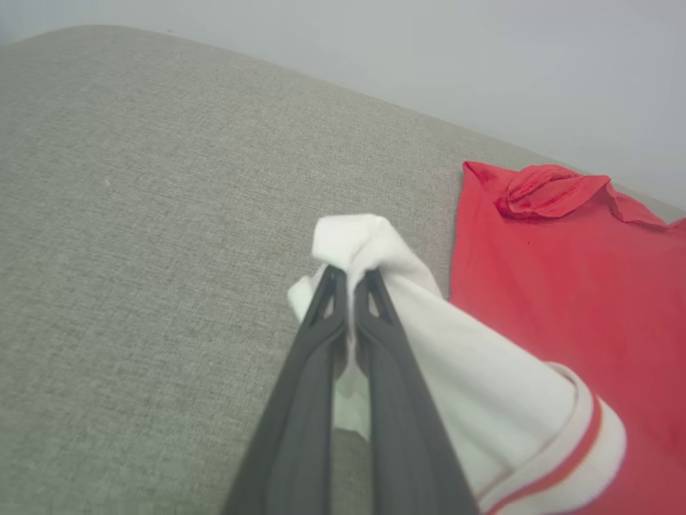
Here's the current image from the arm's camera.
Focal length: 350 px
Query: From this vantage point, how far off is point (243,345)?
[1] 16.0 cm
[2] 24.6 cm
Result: 1
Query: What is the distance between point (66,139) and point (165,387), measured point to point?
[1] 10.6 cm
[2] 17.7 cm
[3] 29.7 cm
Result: 2
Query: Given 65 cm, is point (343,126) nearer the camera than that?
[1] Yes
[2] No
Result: 1
